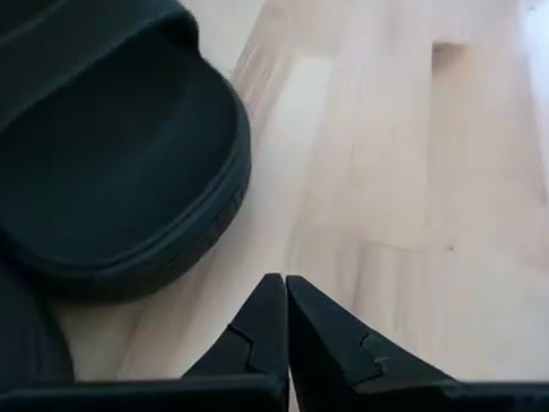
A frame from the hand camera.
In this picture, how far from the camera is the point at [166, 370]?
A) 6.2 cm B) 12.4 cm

B

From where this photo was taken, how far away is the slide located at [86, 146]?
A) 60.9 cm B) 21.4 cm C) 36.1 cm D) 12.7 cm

D

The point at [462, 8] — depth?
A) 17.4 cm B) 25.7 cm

B

